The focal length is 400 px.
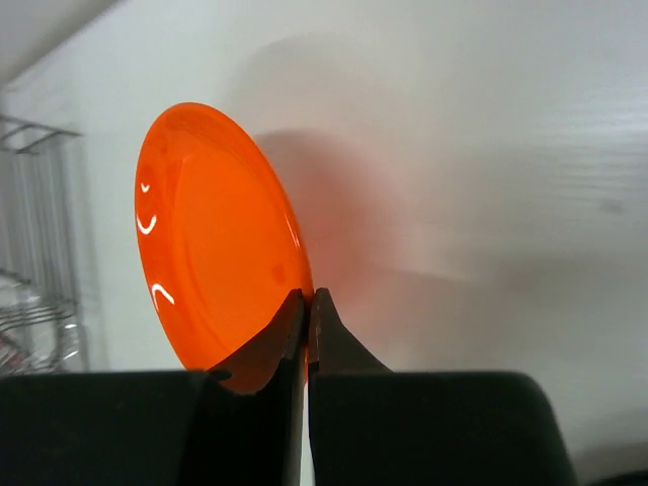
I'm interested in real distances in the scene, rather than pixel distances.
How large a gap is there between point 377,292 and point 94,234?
15.76 inches

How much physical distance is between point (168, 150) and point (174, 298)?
85 millimetres

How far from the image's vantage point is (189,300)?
230mm

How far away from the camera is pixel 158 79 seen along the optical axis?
1.111 feet

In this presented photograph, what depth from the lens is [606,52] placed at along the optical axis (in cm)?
13.8

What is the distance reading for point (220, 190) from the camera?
19.4 cm

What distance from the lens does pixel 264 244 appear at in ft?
0.59

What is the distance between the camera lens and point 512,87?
6.25 inches

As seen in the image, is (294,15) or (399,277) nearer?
(399,277)

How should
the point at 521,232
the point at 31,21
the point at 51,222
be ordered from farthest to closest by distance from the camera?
the point at 51,222 > the point at 31,21 > the point at 521,232

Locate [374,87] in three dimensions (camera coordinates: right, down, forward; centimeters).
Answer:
(2.4, -8.0, 20.1)

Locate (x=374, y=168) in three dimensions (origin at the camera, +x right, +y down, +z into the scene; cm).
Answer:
(2.5, -4.0, 20.6)

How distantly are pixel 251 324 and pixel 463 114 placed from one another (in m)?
0.14

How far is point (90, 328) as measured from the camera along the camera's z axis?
0.52 meters

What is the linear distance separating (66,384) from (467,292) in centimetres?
17.1

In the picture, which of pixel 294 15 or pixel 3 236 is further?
pixel 3 236

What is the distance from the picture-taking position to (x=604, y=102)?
0.458 feet

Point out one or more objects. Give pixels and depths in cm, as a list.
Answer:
- orange plate (213,253): 21.0 cm
